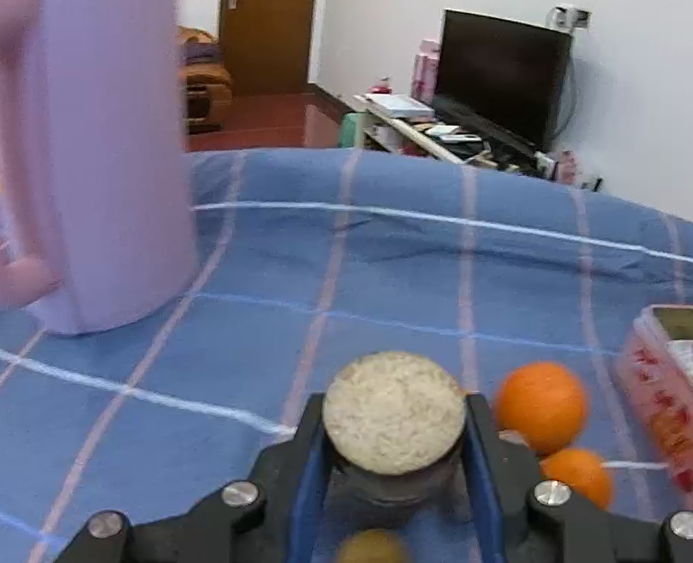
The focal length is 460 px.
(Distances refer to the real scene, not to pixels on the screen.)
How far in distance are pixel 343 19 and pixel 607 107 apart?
109.19 inches

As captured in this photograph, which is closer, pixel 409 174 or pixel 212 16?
pixel 409 174

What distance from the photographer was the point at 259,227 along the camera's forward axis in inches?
13.34

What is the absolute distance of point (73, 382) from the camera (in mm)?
217

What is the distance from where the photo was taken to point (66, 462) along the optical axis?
0.566ft

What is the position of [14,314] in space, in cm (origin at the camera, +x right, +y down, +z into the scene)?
(-23.1, 2.1, 25.4)

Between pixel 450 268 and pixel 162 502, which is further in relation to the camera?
pixel 450 268

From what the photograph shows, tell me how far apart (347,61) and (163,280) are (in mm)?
3580

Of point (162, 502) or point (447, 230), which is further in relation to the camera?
point (447, 230)

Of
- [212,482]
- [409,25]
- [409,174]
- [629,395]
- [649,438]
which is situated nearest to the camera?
[212,482]

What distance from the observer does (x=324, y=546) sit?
6.32 inches

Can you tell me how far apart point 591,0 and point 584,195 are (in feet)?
4.866

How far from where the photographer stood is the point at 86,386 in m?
0.215

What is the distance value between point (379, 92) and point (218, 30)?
223.8 centimetres

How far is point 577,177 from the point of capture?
1.348m

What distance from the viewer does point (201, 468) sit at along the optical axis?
0.604ft

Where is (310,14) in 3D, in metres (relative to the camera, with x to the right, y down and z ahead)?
(-0.398, -2.524, 3.796)

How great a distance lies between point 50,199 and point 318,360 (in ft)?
0.568

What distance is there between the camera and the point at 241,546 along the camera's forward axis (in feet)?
0.225

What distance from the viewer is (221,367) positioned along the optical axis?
0.779 ft

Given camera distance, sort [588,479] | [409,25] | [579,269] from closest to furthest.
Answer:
[588,479], [579,269], [409,25]

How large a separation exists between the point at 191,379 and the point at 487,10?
2.160 m

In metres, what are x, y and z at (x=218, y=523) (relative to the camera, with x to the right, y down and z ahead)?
(-0.023, 0.042, 0.070)
